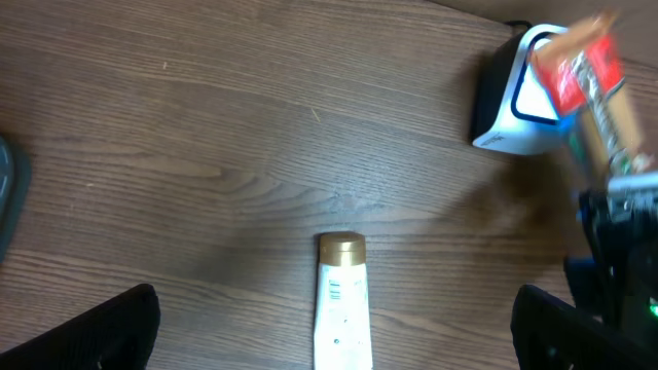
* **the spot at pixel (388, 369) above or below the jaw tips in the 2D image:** below
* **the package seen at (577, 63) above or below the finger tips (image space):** above
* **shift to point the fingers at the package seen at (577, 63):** 19.9 cm right, then 4.4 cm up
